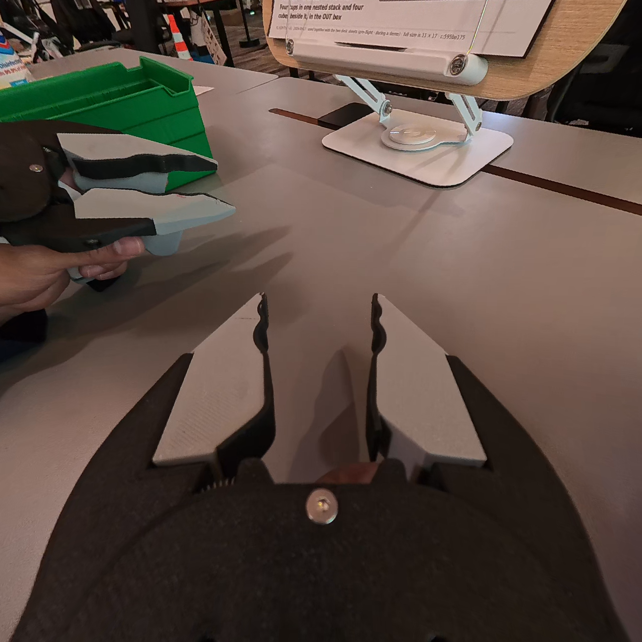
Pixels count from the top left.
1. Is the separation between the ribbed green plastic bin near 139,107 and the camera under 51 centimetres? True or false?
true
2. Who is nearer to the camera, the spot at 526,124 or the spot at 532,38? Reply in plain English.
The spot at 526,124 and the spot at 532,38 differ in depth, and the closer of them is the spot at 532,38.
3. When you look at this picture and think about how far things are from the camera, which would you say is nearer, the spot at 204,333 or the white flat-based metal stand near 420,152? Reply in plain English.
When the spot at 204,333 and the white flat-based metal stand near 420,152 are compared by distance to the camera, the closer is the spot at 204,333.
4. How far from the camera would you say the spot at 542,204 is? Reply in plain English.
The depth of the spot at 542,204 is 27.6 centimetres.
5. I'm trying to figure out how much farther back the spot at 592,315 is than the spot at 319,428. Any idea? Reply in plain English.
The depth gap between the spot at 319,428 and the farther spot at 592,315 is 2.9 centimetres.
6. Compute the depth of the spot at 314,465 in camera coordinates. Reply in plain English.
In this image, the depth of the spot at 314,465 is roughly 15.5 centimetres.
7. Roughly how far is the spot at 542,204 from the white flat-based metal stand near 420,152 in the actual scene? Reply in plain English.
The actual distance between the spot at 542,204 and the white flat-based metal stand near 420,152 is close to 16.2 centimetres.
